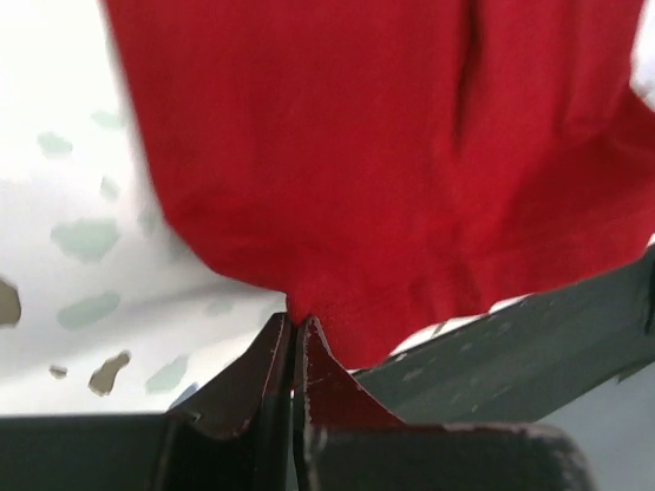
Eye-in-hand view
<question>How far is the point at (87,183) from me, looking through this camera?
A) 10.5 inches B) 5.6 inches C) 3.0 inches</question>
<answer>B</answer>
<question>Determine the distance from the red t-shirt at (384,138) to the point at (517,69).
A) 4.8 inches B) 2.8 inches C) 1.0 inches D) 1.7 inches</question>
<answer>B</answer>
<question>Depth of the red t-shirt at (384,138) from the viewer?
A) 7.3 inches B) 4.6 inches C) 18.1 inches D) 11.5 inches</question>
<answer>A</answer>
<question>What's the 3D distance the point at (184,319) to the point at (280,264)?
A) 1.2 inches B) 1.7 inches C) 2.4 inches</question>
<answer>B</answer>
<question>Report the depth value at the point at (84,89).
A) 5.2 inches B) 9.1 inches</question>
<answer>A</answer>
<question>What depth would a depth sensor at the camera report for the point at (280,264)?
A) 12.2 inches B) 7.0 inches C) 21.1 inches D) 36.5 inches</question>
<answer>B</answer>
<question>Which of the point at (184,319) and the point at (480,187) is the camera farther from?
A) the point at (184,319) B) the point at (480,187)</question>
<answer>B</answer>
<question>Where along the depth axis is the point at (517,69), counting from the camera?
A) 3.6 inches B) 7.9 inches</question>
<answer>B</answer>
